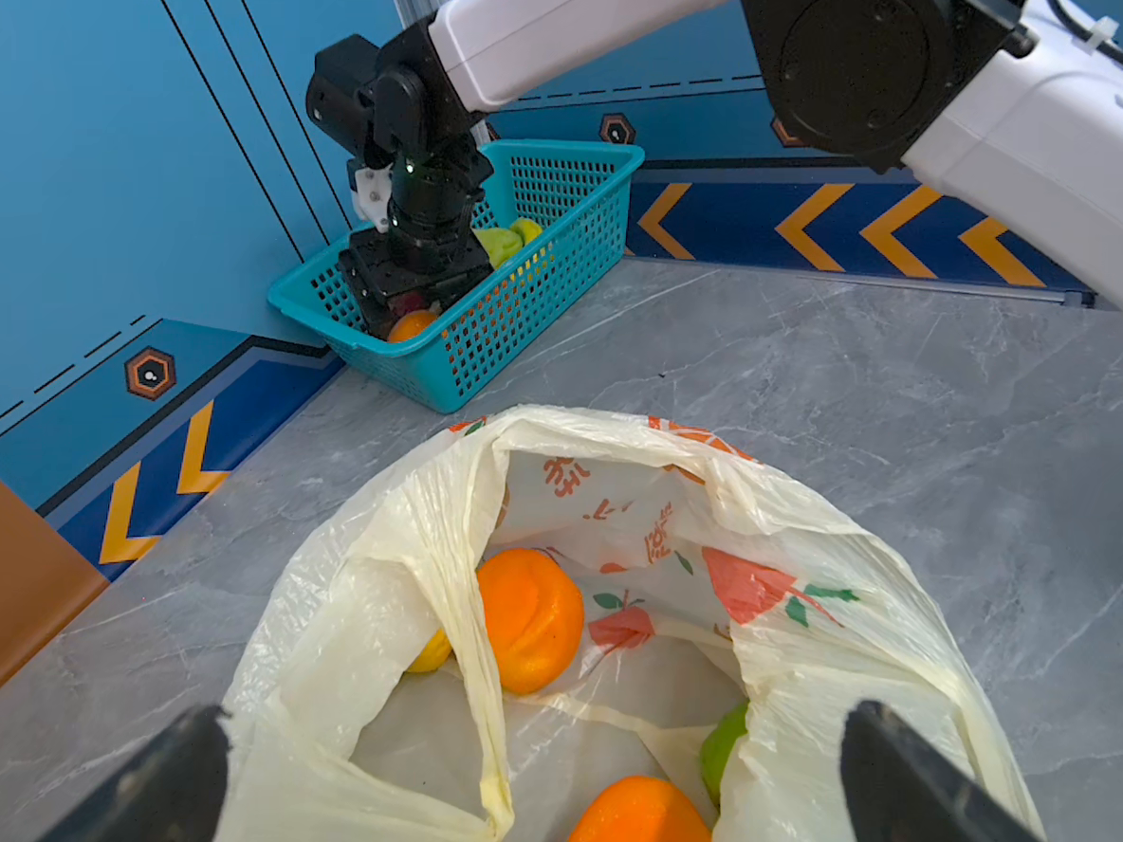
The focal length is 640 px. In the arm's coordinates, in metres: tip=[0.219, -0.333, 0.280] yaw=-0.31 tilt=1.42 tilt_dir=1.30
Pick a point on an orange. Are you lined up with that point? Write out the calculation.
Orange: pixel (529, 594)
Where the gripper would land if it went straight down: below the picture
Offset right in the picture ~ -0.055 m
Offset up in the picture ~ 0.185 m
Picture right, in the arm's axes = (cos(yaw), sin(yaw)) = (cos(-0.31), sin(-0.31)) = (0.952, -0.305)
Picture up, in the arm's axes = (-sin(yaw), cos(yaw)) = (0.305, 0.952)
Move = offset right * picture right + offset up * picture up = -0.055 * (0.952, -0.305) + 0.185 * (0.305, 0.952) = (0.004, 0.193) m
New position = tip + move = (0.219, -0.333) + (0.004, 0.193) = (0.223, -0.140) m
Distance to move = sqrt(0.004**2 + 0.193**2) = 0.193 m
Lined up (within 0.02 m)? 0.193 >= 0.02, so no
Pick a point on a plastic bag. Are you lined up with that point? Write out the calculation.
Plastic bag: pixel (744, 594)
Where the gripper would land if it went straight down: below the picture
Offset right in the picture ~ 0.054 m
Offset up in the picture ~ 0.117 m
Picture right, in the arm's axes = (cos(yaw), sin(yaw)) = (cos(-0.31), sin(-0.31)) = (0.952, -0.305)
Picture up, in the arm's axes = (-sin(yaw), cos(yaw)) = (0.305, 0.952)
Move = offset right * picture right + offset up * picture up = 0.054 * (0.952, -0.305) + 0.117 * (0.305, 0.952) = (0.087, 0.095) m
New position = tip + move = (0.219, -0.333) + (0.087, 0.095) = (0.306, -0.238) m
Distance to move = sqrt(0.087**2 + 0.095**2) = 0.129 m
Lined up (within 0.02 m)? 0.129 >= 0.02, so no
